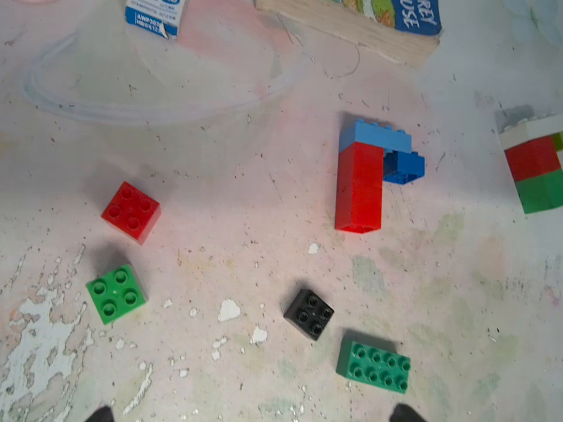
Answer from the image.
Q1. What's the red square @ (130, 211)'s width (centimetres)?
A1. Probably around 4 centimetres.

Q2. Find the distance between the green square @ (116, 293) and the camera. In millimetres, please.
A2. Maybe 239 millimetres.

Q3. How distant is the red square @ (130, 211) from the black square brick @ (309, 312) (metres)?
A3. approx 0.17 metres

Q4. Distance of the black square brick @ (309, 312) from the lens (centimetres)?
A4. I'd say 29 centimetres.

